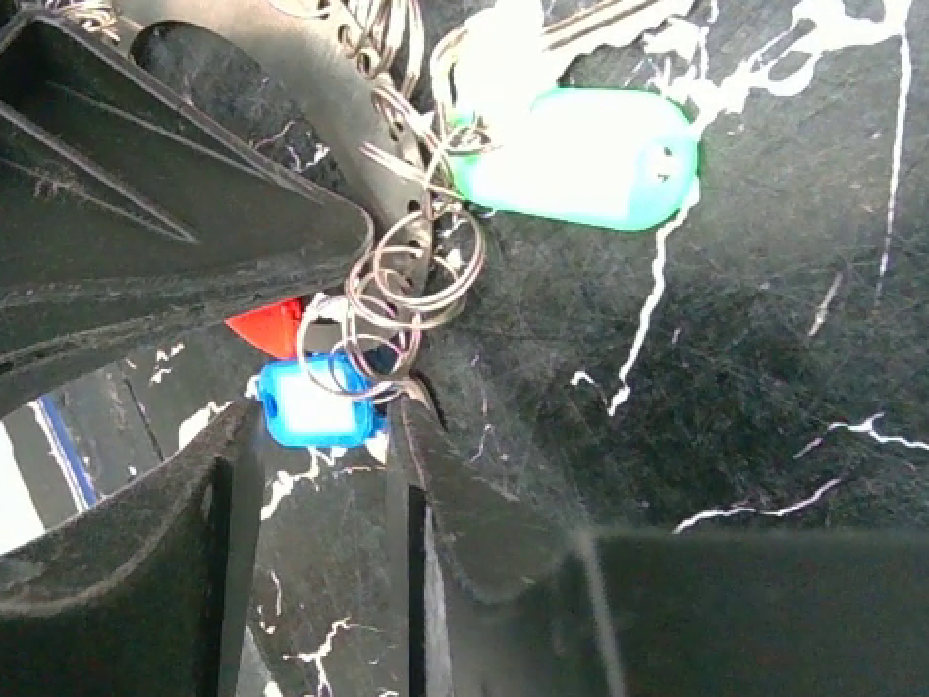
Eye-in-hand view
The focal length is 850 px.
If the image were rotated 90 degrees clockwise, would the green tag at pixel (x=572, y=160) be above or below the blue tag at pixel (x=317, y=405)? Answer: below
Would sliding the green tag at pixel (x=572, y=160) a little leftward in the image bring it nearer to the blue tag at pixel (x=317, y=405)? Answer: yes
